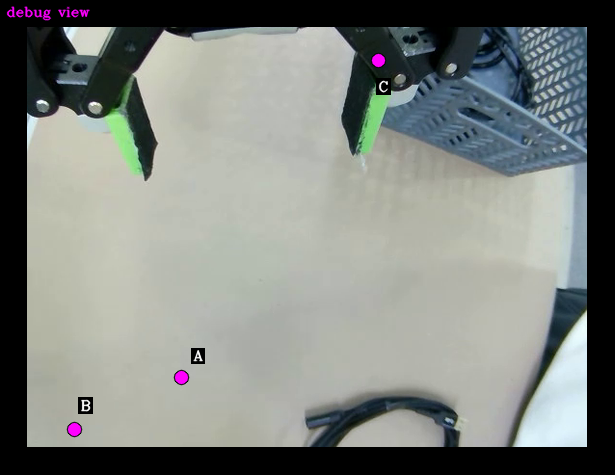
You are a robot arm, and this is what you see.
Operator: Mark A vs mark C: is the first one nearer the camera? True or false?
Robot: False
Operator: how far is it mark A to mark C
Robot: 28.0 cm
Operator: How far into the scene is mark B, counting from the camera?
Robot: 24.5 cm
